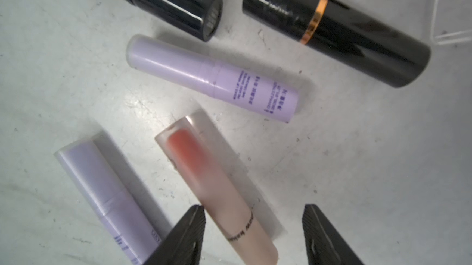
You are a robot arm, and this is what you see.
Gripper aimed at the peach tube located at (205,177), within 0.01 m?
No

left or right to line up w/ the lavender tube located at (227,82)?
left

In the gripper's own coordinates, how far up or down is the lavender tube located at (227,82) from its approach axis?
Up by 0.061 m

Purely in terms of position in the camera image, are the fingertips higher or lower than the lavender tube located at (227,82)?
Lower

